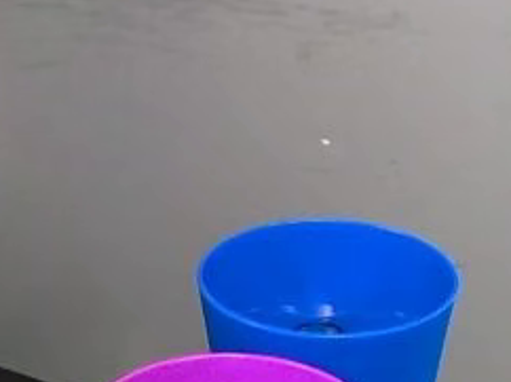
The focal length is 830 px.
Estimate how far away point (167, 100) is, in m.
0.701
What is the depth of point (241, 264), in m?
0.222
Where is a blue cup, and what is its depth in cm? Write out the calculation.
Location: (351, 300)
Edge pixels: (224, 240), (438, 363)
Apparent size = √((438 − 224)² + (363 − 240)²) = 247 px
True size ≈ 6.1 cm
Distance from the camera = focal length × true size / apparent size = 830 × 6.1 / 247 = 20.5 cm
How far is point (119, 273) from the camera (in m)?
0.813
